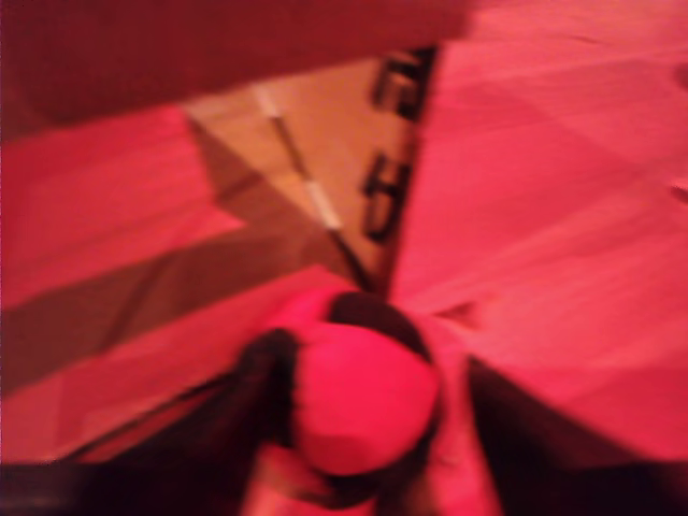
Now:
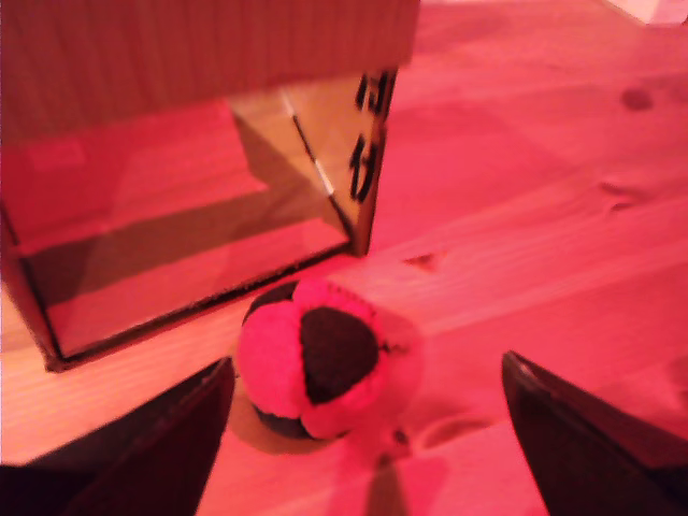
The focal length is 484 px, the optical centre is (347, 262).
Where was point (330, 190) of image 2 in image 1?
[332, 224]
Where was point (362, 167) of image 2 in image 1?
[384, 194]
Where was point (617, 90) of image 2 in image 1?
[669, 67]
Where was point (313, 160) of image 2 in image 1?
[306, 180]
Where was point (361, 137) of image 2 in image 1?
[382, 150]
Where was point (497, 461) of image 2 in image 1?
out of view
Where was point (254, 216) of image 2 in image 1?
[224, 269]
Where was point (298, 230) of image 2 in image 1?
[289, 285]
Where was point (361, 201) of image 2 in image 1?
[382, 242]
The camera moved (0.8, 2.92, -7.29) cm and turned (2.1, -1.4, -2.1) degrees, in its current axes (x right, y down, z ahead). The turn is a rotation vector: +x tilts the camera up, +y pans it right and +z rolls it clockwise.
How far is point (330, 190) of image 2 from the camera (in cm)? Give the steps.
Same point in image 1: (332, 224)
Lens distortion: small
Without the rotation = (332, 224) rotated by (-2.1, 1.4, 2.1) degrees = (345, 242)
Parallax in y = 242 - 190 = 52 px
Pixels from centre = 242 - 262 = -20 px
Depth = (focal length × move down - pixels from centre × move ahead) / parallax = (484 × 2.92 - (-20) × (-7.29)) / 52 = (1413.28 - 145.8) / 52 = 1267.48 / 52 = 24.4 cm
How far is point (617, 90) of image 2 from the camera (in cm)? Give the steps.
Same point in image 1: (669, 67)
Lens distortion: small
Without the rotation = (669, 67) rotated by (-2.1, 1.4, 2.1) degrees = (688, 96)
Parallax in x = 688 - 617 = 71 px
Pixels from centre = 688 - 347 = 341 px
Depth = (focal length × move right - pixels from centre × move ahead) / parallax = (484 × 0.8 - 341 × (-7.29)) / 71 = (387.2 - (-2485.89)) / 71 = 2873.09 / 71 = 40.5 cm
